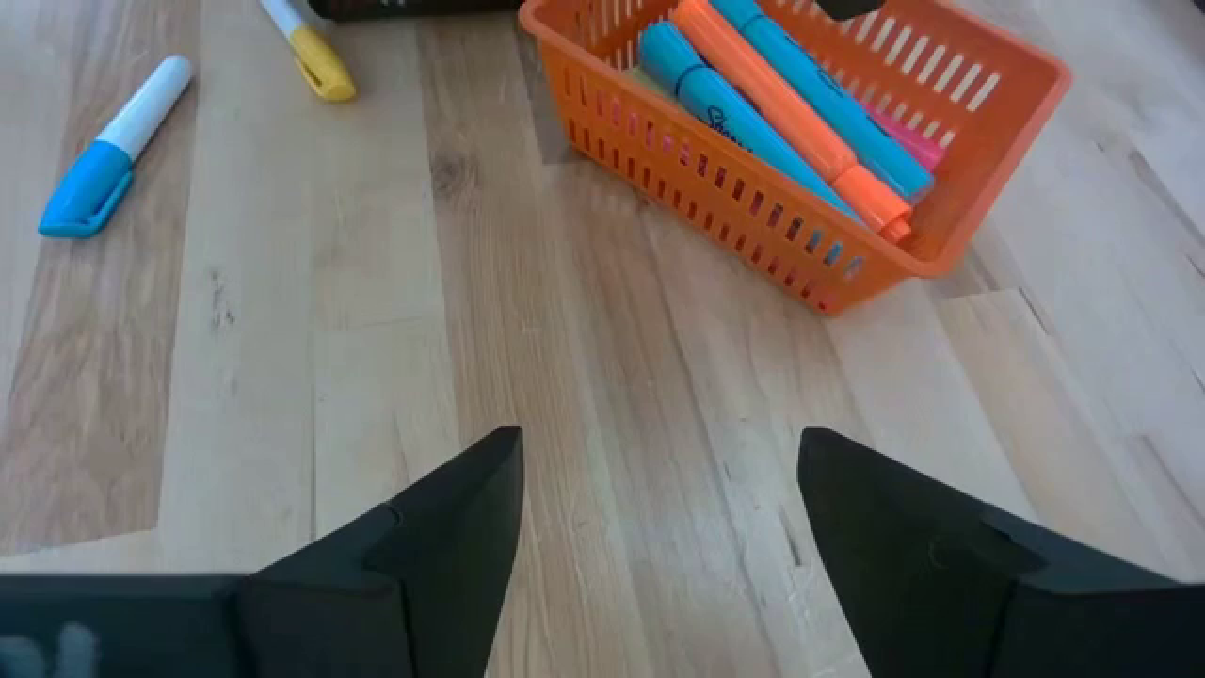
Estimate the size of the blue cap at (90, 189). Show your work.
Physical size ≈ 3.7 cm
Opposite edges: (61, 235), (118, 149)
Size in pixels = √((118 - 61)² + (235 - 149)²) = 103 px
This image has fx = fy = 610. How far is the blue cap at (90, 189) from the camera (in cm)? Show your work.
Depth = focal length · physical size / size in pixels = 610 · 3.7 / 103 = 21.9 cm
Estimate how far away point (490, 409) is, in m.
0.195
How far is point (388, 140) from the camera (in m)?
0.240
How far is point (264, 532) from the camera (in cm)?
17.4
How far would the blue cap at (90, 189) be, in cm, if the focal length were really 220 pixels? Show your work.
Depth = focal length · physical size / size in pixels = 220 · 3.7 / 103 = 7.9 cm
